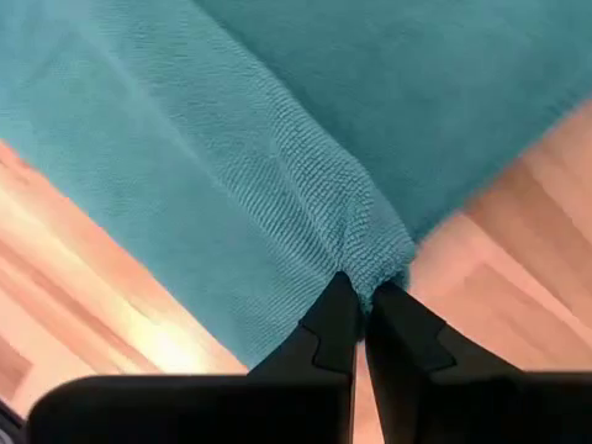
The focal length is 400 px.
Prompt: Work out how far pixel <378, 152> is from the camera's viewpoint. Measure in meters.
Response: 0.124 meters.

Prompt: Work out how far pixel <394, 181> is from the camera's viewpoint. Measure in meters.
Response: 0.125 meters.

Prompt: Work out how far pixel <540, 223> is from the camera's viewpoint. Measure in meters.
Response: 0.118 meters.

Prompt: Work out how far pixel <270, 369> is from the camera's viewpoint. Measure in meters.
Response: 0.058 meters.

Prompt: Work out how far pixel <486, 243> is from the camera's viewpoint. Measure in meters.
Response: 0.126 meters.

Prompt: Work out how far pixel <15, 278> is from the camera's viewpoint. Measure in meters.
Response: 0.217 meters.

